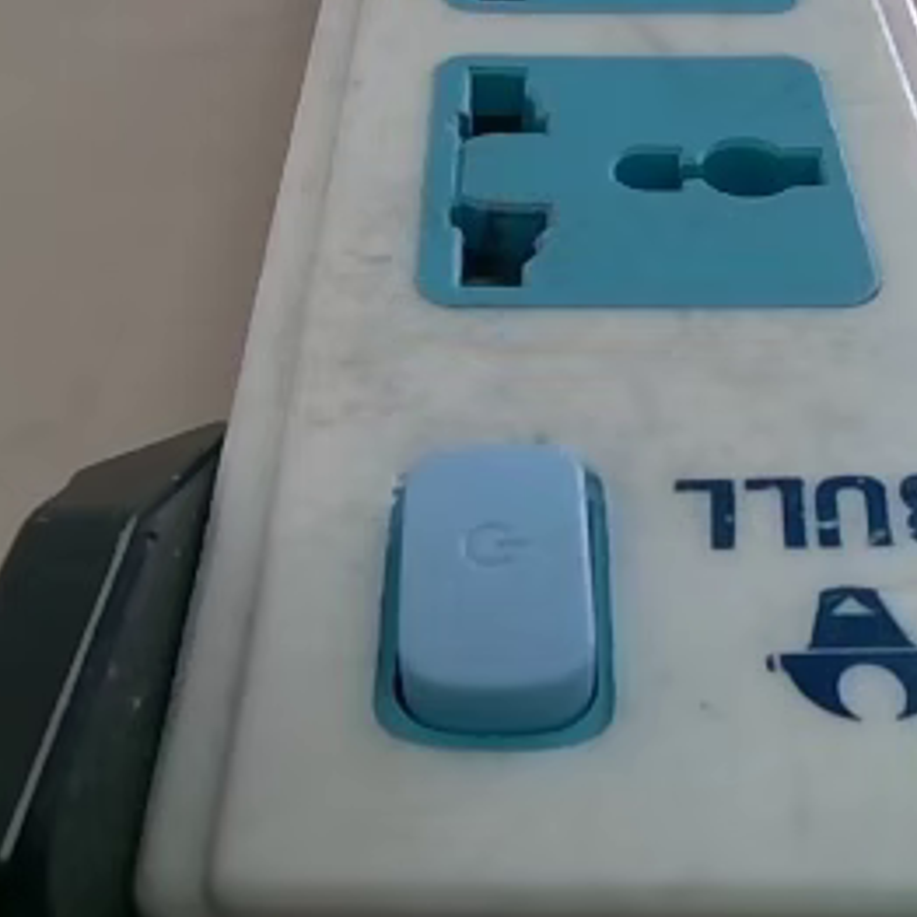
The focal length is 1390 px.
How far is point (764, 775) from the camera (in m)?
0.07
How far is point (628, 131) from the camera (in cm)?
11.2
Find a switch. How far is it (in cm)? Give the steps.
Position in the image: (498, 631)
Edges: (393, 591), (596, 591)
Span in the image = 596 − 393 = 203 px
True span ≈ 1.1 cm
Depth = focal length × true span / span in the image = 1390 × 1.1 / 203 = 7.5 cm
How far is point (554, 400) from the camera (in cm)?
8.9
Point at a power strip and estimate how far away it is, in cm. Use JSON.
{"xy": [687, 736], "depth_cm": 7.1}
